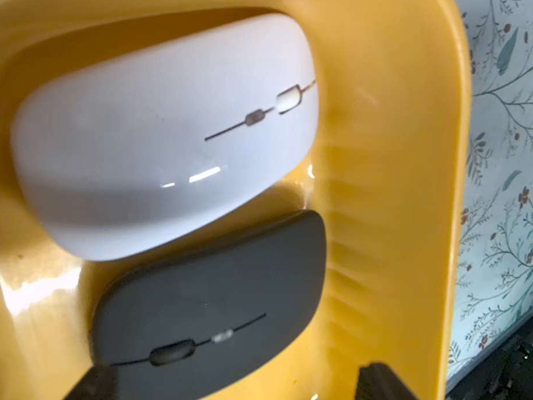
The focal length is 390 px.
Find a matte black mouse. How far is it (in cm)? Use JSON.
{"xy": [196, 317], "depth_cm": 13.3}
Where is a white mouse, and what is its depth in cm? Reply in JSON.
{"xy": [150, 141], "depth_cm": 11.1}
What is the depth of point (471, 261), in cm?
30.5
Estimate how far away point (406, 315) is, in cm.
16.6
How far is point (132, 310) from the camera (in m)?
0.125
